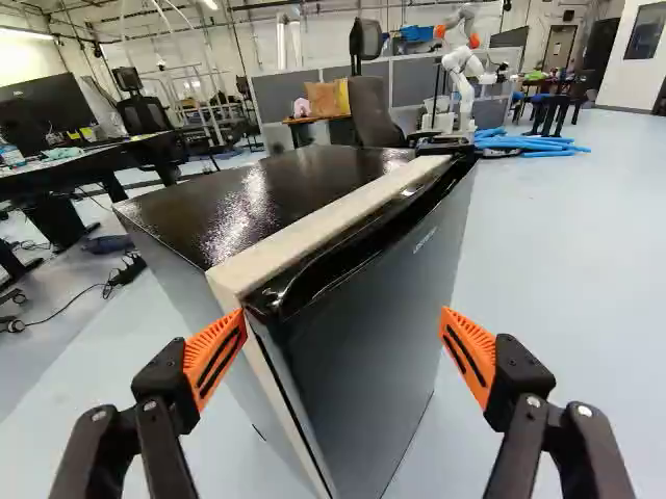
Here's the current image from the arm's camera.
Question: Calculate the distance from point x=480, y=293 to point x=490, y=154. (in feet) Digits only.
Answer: 9.2

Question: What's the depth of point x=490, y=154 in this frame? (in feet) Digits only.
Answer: 10.6

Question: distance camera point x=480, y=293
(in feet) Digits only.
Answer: 4.1

